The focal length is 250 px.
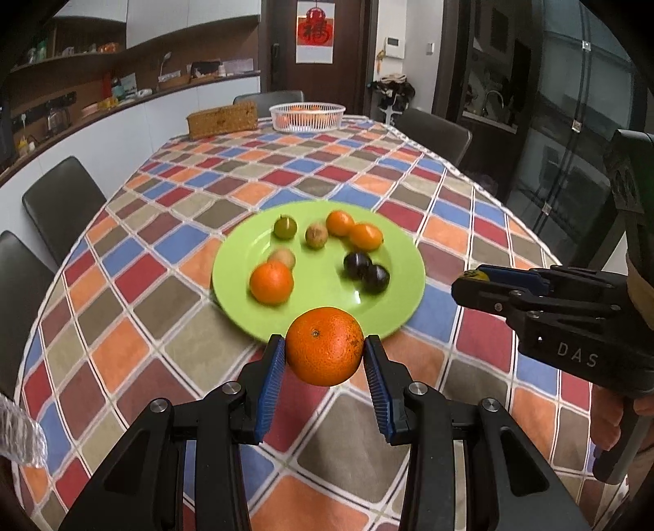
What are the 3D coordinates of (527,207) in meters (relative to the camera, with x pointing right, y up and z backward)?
(1.127, 0.393, -1.017)

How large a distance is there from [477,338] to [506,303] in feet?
0.41

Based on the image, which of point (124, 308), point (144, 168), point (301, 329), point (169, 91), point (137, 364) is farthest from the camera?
point (169, 91)

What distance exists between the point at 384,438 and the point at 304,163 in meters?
0.50

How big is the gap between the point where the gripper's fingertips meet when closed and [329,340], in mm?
24

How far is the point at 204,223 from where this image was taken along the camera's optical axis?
0.33 metres

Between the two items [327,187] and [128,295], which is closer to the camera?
[128,295]

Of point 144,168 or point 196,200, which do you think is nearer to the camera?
point 196,200

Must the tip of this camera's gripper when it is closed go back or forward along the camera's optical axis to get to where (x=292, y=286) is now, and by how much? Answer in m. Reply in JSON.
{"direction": "forward", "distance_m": 0.091}

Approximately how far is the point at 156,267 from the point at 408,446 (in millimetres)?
325

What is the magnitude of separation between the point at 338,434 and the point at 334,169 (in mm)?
456

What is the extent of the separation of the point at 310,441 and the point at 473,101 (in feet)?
9.87

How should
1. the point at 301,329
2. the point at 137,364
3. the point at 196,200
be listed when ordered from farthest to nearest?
the point at 196,200 → the point at 137,364 → the point at 301,329

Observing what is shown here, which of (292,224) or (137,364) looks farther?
(292,224)

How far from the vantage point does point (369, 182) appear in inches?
17.08

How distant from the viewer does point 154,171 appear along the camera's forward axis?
0.51 metres

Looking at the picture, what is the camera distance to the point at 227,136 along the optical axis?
2.288 feet

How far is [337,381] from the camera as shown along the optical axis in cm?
10.9

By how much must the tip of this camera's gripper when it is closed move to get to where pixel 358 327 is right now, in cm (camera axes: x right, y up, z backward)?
(1.7, 1.1, 1.1)

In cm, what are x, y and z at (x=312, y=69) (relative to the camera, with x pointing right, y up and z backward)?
(-10.1, 184.3, -165.9)

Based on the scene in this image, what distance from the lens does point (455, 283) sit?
14.6cm

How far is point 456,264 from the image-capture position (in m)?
0.29

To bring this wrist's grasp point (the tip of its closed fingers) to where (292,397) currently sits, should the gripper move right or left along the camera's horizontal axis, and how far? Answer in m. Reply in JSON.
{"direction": "left", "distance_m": 0.023}

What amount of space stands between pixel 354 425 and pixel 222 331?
13.8cm

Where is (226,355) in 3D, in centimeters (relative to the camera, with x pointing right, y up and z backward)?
(-8.2, -6.6, -19.4)

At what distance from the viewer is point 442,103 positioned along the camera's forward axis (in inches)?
54.28

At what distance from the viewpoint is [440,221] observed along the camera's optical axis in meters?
0.35
